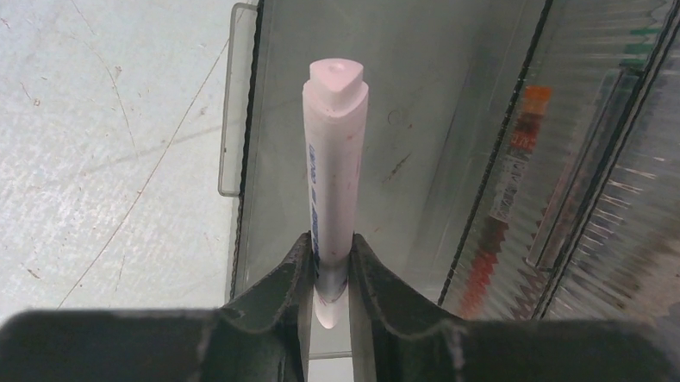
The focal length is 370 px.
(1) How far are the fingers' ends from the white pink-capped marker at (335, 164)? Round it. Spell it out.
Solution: seven centimetres
